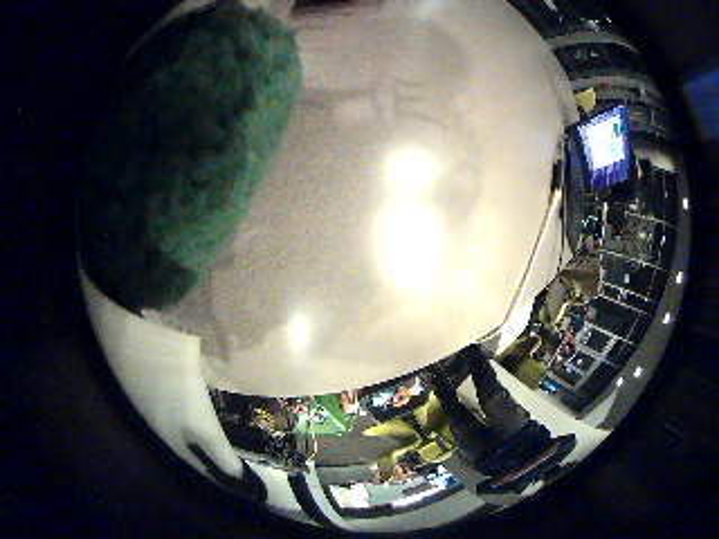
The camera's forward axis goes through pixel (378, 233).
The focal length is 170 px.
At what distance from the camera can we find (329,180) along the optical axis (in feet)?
0.308

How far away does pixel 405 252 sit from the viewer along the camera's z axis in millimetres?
119

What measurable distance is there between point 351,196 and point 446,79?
131mm

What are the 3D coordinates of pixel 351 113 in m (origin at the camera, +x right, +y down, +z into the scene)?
(-0.018, -0.070, 0.091)

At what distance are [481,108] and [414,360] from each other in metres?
0.263

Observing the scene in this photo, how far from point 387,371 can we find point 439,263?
0.400 feet

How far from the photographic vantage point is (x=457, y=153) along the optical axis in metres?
0.122

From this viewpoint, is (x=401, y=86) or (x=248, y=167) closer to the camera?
(x=248, y=167)

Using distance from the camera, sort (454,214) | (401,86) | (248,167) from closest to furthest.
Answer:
1. (248,167)
2. (401,86)
3. (454,214)

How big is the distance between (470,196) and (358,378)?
0.647 ft

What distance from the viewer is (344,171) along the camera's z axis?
0.316 ft

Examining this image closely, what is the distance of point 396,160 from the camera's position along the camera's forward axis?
0.106 m

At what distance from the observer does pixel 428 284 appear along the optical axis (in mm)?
131

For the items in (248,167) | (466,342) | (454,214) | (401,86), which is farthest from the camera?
(466,342)

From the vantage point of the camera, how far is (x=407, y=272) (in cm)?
12.2

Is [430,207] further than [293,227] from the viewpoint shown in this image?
Yes

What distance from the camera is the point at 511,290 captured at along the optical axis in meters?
0.192

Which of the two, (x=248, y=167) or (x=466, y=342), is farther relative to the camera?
(x=466, y=342)

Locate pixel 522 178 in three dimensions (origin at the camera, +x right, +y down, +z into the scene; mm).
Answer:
(172, -59, 163)

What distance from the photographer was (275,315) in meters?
0.093

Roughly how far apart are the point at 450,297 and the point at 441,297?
0.039ft

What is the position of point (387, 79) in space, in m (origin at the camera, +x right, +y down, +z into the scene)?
(0.004, -0.103, 0.094)

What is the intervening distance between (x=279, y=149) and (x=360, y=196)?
5.5cm
